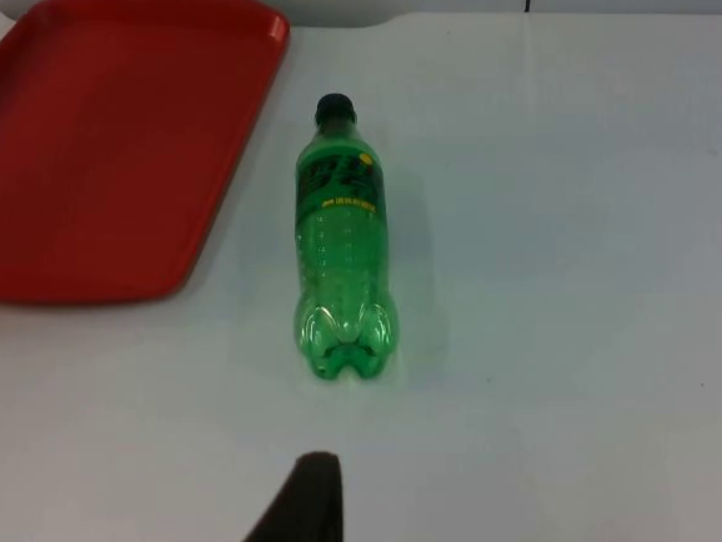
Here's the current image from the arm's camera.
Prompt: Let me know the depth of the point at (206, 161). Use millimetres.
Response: Approx. 600 millimetres

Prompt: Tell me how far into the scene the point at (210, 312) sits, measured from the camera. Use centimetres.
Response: Approx. 50.1 centimetres

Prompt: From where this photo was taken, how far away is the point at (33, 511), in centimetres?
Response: Approx. 41.2 centimetres

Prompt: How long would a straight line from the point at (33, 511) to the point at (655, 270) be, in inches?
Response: Approx. 16.0 inches

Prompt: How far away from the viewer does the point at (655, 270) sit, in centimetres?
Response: Approx. 51.1 centimetres

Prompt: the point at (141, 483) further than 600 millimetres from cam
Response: No

